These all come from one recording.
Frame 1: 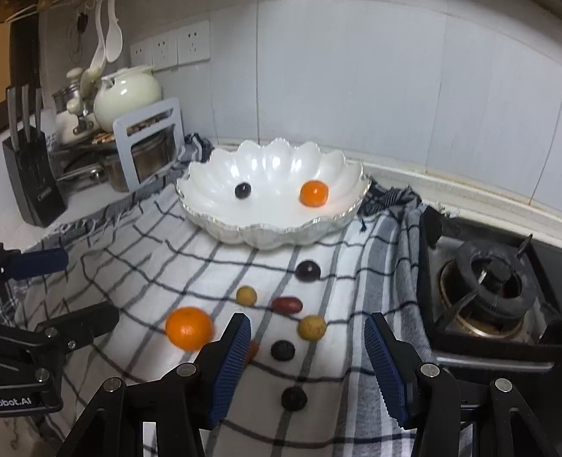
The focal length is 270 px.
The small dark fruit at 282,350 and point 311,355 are 3 cm apart.
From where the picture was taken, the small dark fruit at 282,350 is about 22 cm away.
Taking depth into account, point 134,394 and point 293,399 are 16 cm apart.
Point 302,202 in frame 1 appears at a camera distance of 42 cm.
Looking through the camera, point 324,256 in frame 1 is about 34 cm away.
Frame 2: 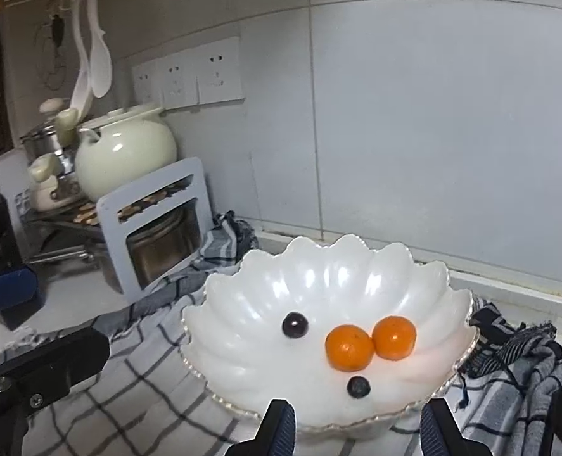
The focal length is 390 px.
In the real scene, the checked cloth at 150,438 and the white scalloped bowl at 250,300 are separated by 19 cm, point to point.
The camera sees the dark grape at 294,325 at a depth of 41 cm.
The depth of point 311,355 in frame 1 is 23 cm.
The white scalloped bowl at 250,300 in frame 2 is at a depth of 44 cm.
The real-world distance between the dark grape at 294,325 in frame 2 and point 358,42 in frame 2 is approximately 32 cm.
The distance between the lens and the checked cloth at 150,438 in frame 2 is 32 cm.
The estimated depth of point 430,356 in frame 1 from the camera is 18 cm.
